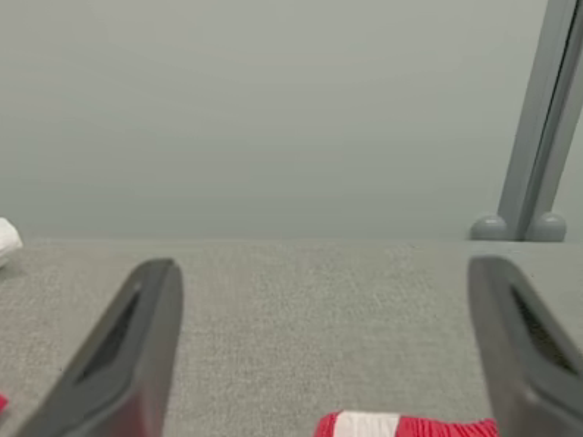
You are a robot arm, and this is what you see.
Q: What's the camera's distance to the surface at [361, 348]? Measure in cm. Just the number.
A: 34.5
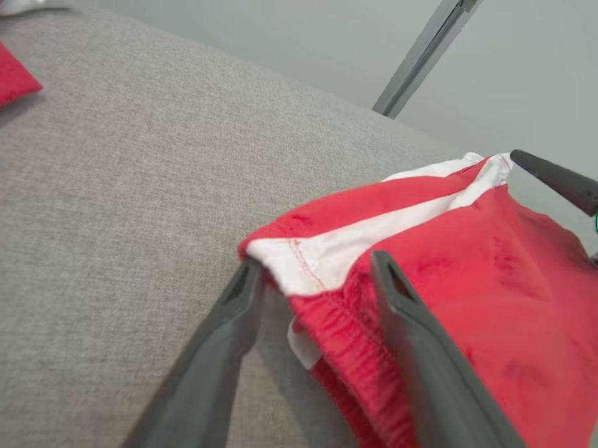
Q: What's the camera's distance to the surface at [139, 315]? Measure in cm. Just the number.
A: 11.0
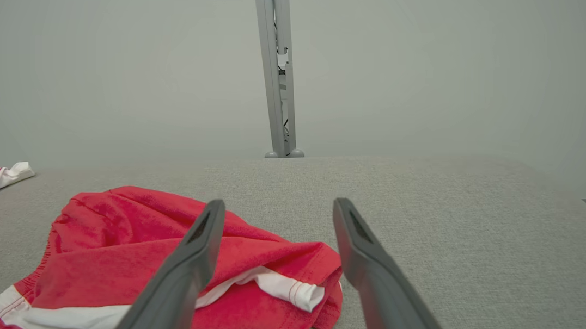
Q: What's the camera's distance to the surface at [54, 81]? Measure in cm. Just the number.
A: 68.4
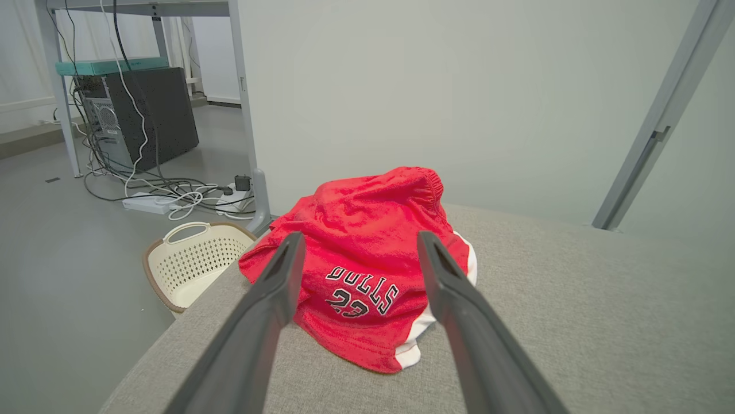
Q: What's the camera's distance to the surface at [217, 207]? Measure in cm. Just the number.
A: 117.0
